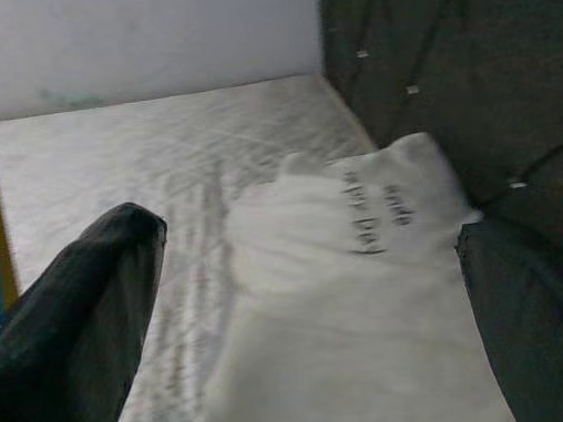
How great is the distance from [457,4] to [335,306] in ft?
1.259

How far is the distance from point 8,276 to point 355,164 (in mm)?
420

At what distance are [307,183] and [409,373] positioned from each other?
29.0 centimetres

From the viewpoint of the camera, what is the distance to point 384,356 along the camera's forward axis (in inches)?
13.39

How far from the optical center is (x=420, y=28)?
24.93 inches

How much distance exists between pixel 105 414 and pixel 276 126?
1.045 m

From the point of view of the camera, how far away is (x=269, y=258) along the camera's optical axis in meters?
0.480

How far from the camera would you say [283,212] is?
0.540 m

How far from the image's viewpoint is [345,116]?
3.561ft

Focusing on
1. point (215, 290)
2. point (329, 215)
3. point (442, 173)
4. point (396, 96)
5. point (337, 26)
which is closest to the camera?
point (329, 215)

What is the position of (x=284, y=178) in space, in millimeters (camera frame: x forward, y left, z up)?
(602, -3, 42)

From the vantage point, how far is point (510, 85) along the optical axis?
1.482 ft

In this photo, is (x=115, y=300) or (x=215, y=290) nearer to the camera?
(x=115, y=300)

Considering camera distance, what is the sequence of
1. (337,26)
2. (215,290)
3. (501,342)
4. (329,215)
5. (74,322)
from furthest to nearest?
(337,26), (215,290), (329,215), (501,342), (74,322)

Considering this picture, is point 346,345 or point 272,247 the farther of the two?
point 272,247

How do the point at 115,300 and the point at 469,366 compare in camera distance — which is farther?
the point at 469,366

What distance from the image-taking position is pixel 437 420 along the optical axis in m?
0.296

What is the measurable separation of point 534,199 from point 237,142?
0.712m

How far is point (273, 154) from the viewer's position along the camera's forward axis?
975 millimetres

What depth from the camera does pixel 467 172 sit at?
22.76 inches

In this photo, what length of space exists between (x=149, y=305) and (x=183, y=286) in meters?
0.597

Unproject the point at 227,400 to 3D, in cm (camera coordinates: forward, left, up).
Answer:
(37.8, 4.5, -15.9)

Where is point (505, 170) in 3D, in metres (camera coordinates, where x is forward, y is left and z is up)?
(0.489, -0.242, 0.044)
